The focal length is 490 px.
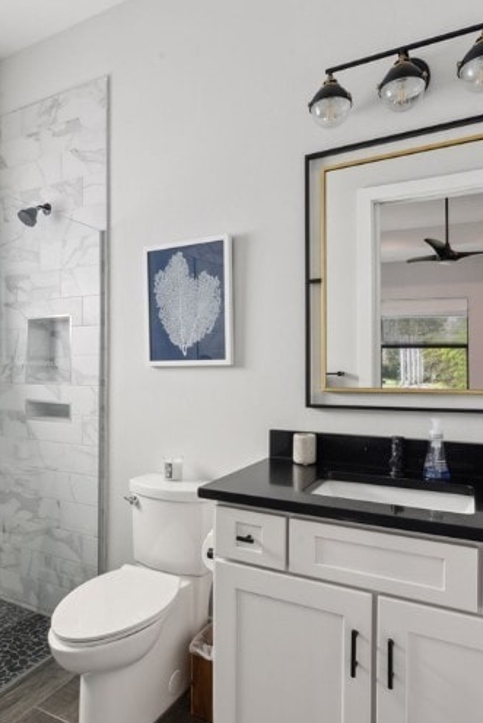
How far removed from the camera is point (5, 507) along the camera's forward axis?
2238 millimetres

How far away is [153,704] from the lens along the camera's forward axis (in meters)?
1.65

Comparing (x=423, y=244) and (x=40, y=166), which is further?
(x=40, y=166)

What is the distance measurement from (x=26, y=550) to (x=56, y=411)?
2.22 feet

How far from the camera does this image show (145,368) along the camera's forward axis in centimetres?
217

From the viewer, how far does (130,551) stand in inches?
86.6

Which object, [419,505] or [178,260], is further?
[178,260]

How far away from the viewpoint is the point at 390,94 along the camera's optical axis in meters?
1.57

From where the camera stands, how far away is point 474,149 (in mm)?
1592

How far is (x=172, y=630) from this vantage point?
5.65 feet

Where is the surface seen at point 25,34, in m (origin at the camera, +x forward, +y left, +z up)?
(2.46, 1.09, 1.65)

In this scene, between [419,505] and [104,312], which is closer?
[419,505]

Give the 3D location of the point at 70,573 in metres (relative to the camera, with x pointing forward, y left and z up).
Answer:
(2.28, 0.82, -1.01)

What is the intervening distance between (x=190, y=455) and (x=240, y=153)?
1.24 m

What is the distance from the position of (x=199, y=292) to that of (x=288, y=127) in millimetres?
705

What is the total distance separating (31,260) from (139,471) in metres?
1.14

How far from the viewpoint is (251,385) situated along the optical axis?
1.94 metres

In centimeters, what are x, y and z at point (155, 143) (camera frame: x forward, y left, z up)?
(217, 38, 96)

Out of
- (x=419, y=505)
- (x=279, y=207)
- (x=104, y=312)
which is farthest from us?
(x=104, y=312)

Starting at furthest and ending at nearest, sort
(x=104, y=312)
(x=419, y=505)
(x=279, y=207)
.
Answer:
(x=104, y=312) > (x=279, y=207) > (x=419, y=505)

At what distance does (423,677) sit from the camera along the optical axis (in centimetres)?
115

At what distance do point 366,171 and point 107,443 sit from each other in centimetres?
158

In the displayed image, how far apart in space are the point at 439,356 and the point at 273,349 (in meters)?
0.59
